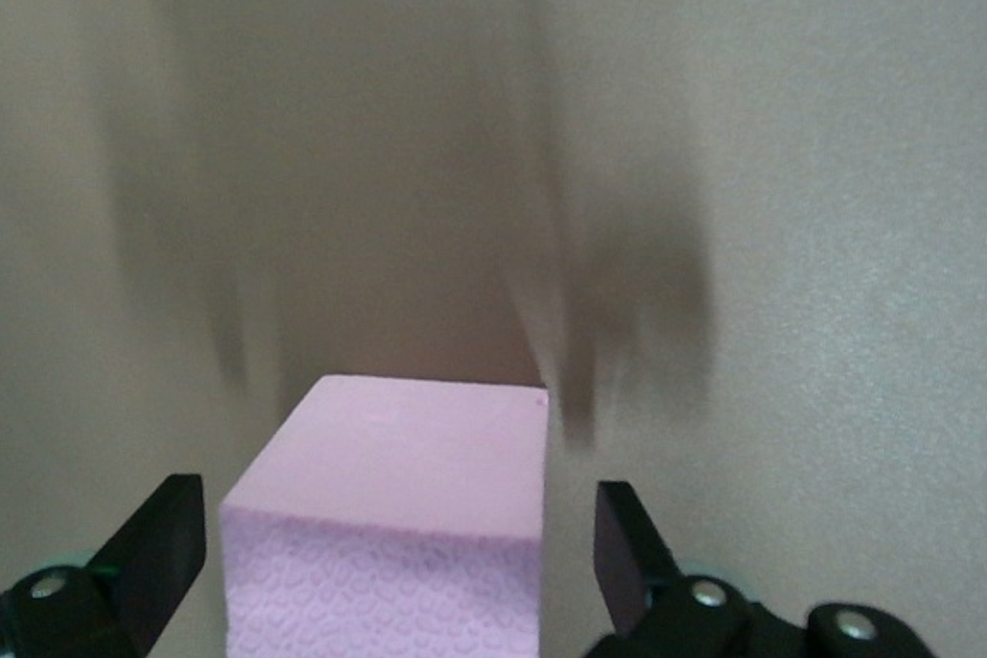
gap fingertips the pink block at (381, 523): 2 inches
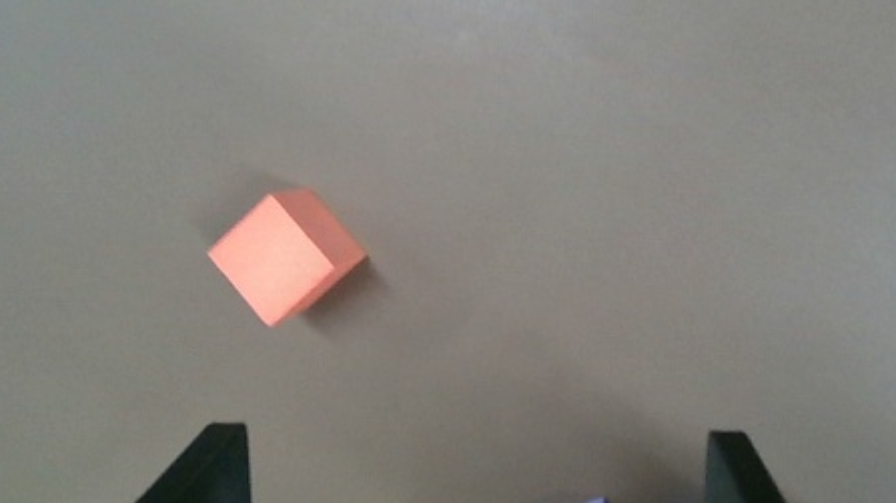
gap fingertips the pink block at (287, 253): 14 inches
